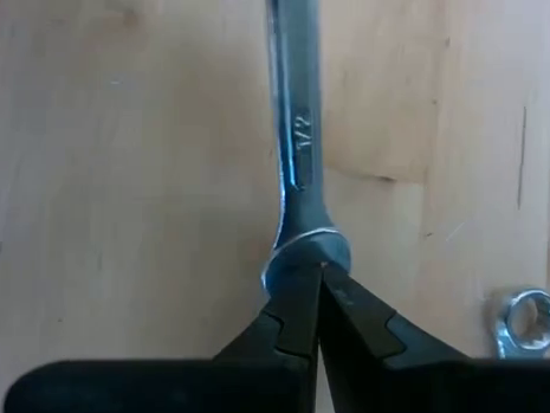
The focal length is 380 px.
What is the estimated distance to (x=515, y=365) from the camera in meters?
0.035

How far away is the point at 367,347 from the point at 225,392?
34 mm

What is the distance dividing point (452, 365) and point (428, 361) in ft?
0.066

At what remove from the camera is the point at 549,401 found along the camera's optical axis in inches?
1.39

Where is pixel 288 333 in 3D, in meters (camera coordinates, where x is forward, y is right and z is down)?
(0.065, 0.002, 0.022)

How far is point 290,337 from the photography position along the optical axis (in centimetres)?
6.4

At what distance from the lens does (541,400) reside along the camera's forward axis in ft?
0.116

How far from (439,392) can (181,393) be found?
0.027 metres

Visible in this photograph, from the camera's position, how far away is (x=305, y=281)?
9.0 centimetres

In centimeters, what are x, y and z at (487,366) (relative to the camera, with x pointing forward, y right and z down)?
(3.5, 2.0, 1.5)

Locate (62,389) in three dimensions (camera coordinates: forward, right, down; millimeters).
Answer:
(35, -20, 17)

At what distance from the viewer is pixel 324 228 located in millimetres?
106

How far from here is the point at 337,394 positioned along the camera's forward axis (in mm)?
78

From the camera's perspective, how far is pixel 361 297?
0.266 ft

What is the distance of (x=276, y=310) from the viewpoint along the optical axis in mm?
75
